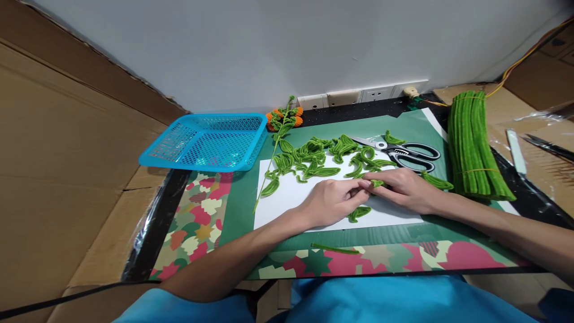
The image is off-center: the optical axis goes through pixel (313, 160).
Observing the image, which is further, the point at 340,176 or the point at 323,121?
the point at 323,121

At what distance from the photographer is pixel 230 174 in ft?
1.127

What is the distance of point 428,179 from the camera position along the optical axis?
273 mm

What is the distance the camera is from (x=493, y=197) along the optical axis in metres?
0.218

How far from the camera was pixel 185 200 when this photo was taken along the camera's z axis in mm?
326

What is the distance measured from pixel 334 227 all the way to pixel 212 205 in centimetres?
26.4

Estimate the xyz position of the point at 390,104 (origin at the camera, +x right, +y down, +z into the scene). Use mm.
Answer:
(221, -214, 410)

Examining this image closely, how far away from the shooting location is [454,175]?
26.5 cm

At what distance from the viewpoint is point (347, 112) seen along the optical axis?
16.15 inches

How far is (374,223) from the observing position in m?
0.248

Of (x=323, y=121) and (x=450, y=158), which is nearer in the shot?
(x=450, y=158)

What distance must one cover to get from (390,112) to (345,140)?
0.174 m

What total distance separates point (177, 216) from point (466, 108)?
684 millimetres

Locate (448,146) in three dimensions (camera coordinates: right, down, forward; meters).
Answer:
(0.283, -0.038, 0.300)

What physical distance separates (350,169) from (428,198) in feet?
0.468

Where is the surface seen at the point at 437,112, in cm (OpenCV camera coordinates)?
(31.2, -16.0, 36.1)

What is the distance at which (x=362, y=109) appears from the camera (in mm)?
412

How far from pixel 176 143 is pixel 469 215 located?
0.650 m

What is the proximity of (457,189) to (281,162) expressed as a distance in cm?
33.6

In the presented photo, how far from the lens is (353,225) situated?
0.251 metres
